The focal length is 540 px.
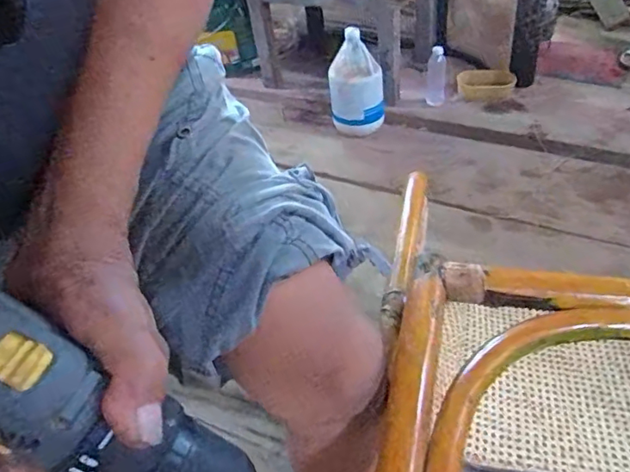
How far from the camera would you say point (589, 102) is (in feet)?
5.575

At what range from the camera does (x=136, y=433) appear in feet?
0.806

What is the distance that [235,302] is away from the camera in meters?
0.388

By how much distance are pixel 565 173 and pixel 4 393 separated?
4.847 ft

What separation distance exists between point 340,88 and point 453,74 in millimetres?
484

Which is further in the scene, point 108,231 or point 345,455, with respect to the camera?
point 345,455

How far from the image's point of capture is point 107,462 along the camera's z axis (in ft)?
0.826

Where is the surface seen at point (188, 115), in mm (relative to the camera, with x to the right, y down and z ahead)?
(-90, -88, 402)

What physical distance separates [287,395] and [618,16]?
86.85 inches

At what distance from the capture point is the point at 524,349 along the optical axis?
1.314 ft

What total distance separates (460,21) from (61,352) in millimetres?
1841

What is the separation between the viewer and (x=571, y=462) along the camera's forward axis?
78.0cm

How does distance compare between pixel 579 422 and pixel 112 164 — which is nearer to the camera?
pixel 112 164

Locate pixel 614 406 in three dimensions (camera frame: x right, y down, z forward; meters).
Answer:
(0.497, 0.282, 0.861)

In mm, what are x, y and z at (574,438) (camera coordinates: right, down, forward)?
(401, 311, 810)

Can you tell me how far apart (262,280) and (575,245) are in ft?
3.411

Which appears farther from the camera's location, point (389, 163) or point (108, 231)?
point (389, 163)

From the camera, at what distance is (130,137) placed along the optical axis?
0.301m

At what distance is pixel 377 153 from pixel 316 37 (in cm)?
71.6

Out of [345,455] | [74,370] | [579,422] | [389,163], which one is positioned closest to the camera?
[74,370]

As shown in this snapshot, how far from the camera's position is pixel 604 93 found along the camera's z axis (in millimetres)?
1694

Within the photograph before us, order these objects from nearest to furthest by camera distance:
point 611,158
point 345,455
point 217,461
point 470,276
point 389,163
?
point 217,461 < point 470,276 < point 345,455 < point 611,158 < point 389,163

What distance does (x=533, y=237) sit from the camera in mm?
1261
